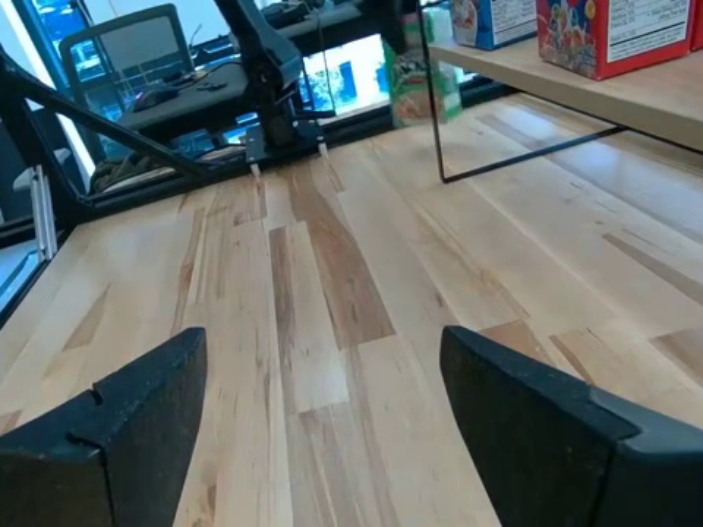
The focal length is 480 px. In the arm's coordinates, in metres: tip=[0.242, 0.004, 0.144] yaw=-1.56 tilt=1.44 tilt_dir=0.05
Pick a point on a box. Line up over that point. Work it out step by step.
Box: pixel (605, 37)
Where the gripper would land: below the image
Offset right in the image ≈ 0.157 m
Offset up in the image ≈ 0.169 m
Image right, in the arm's axes = (cos(yaw), sin(yaw)) = (cos(-1.56), sin(-1.56)) = (0.011, -1.000)
Image up, in the arm's axes = (-sin(yaw), cos(yaw)) = (1.000, 0.011)
Move = offset right × image right + offset up × image up = 0.157 × (0.011, -1.000) + 0.169 × (1.000, 0.011) = (0.171, -0.155) m
Goal = tip + move = (0.242, 0.004) + (0.171, -0.155) = (0.413, -0.151) m
Distance to move = √(0.171² + (-0.155)²) = 0.231 m
Lined up already (within 0.02 m)? 0.231 ≥ 0.02, so no
